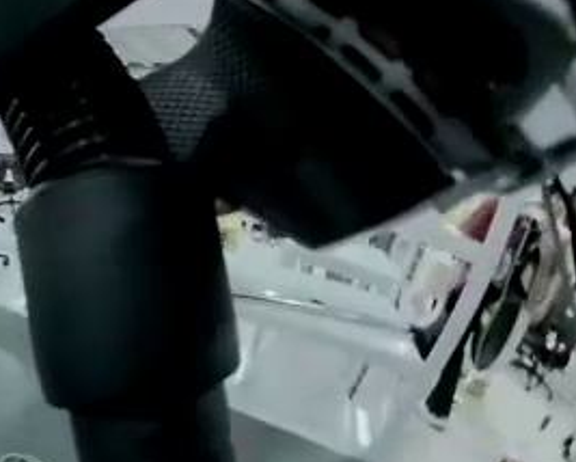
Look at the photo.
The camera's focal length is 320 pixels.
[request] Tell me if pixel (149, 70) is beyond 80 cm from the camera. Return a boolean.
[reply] true
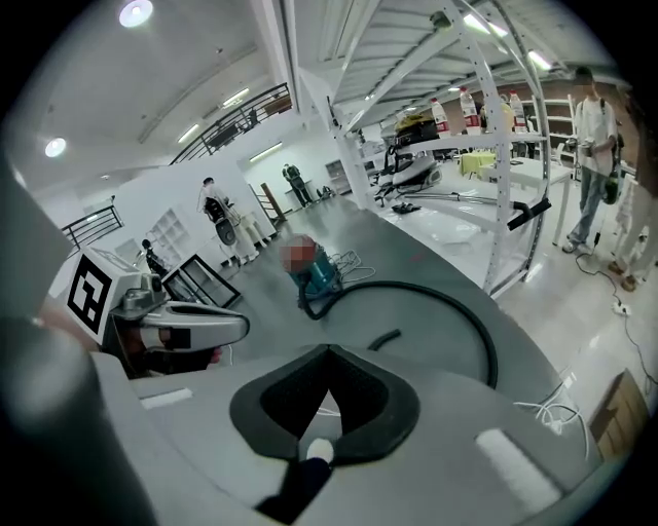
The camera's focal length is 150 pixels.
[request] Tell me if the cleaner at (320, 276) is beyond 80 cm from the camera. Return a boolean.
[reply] true
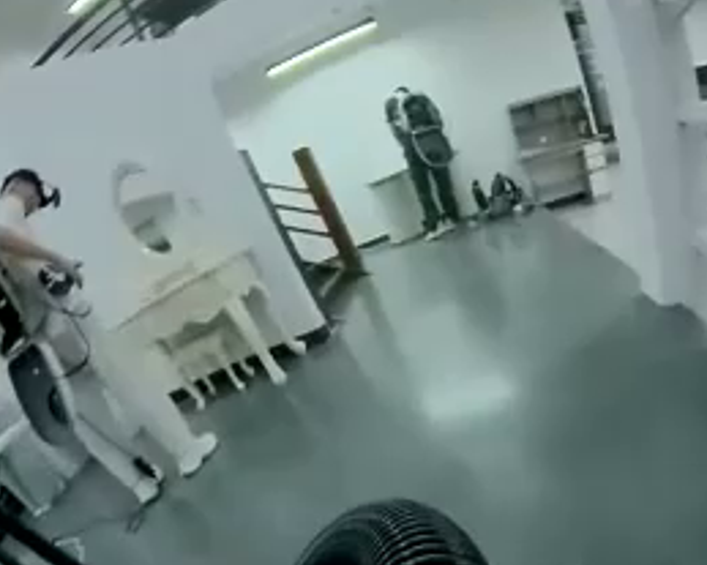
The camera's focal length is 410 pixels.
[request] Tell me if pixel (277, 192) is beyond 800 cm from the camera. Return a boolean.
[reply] false
